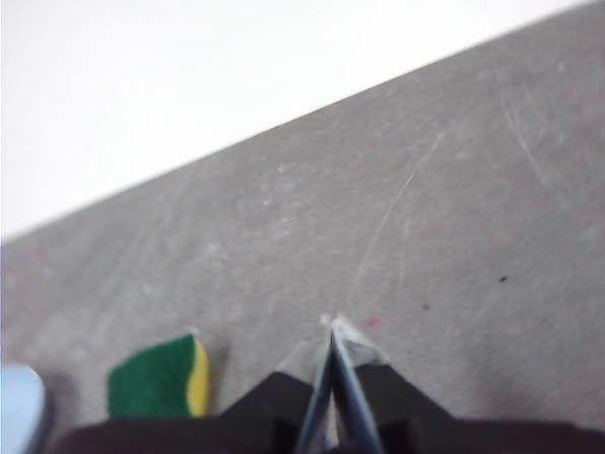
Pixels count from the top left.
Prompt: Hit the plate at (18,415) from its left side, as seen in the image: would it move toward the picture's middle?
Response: Yes.

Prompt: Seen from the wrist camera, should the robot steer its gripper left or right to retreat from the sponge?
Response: Right.

